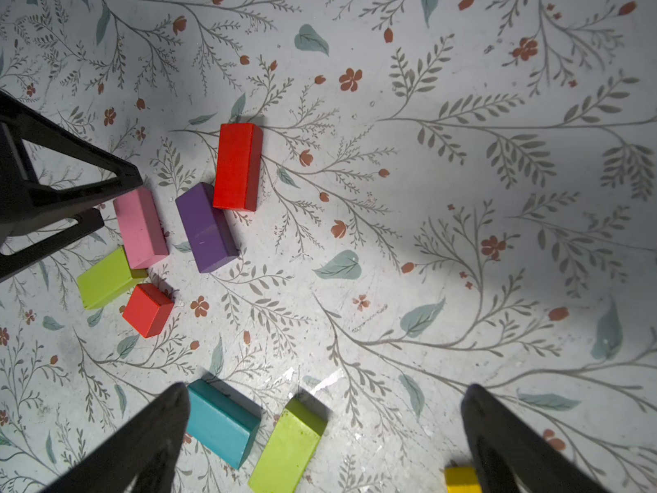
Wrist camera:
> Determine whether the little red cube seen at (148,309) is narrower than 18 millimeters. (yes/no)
No.
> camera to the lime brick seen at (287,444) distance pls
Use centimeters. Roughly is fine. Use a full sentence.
Seen from the camera, the lime brick seen at (287,444) lies at a depth of 18 centimeters.
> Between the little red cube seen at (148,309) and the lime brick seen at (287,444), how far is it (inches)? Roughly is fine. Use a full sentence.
The straight-line distance between the lime brick seen at (287,444) and the little red cube seen at (148,309) is 6 inches.
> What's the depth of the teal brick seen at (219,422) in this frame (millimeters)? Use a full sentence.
In this image, the depth of the teal brick seen at (219,422) is roughly 198 millimeters.
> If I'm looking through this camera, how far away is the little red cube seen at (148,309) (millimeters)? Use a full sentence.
The estimated depth of the little red cube seen at (148,309) from the camera is 222 millimeters.
